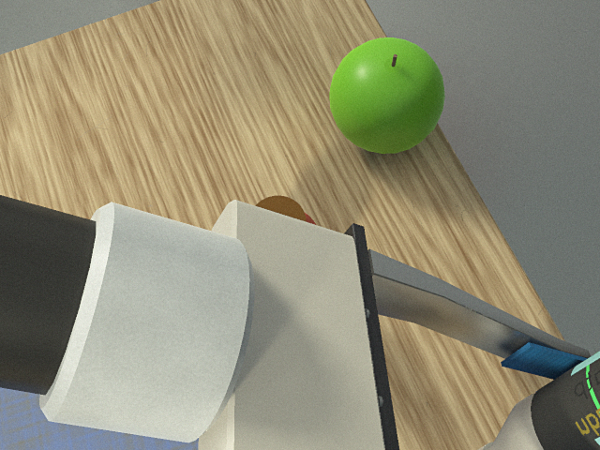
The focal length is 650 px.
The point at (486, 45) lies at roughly 1.319 m from the camera.
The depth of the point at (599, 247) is 1.158 m.
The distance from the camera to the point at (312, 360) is 0.206 m.
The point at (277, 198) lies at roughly 0.345 m from the camera.
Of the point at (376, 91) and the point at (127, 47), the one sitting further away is the point at (127, 47).
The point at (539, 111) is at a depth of 1.262 m.
